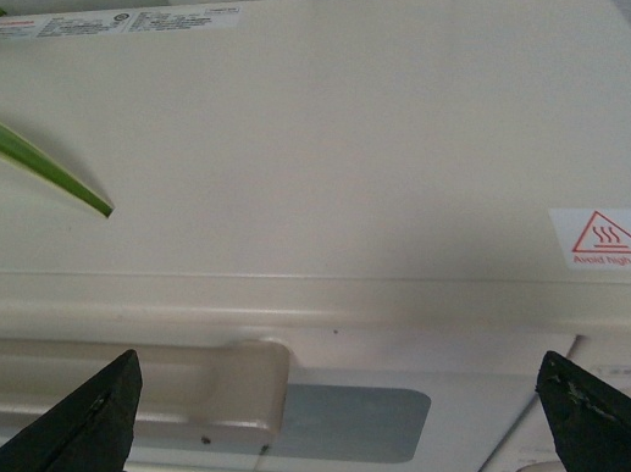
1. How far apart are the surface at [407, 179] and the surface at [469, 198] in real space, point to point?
2.1 cm
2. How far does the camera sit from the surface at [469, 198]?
15.7 cm
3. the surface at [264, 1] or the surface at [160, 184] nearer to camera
the surface at [160, 184]
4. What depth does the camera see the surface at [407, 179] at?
16.5 cm
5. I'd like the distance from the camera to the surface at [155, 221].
15.6 cm
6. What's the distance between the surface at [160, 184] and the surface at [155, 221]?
1.8 cm
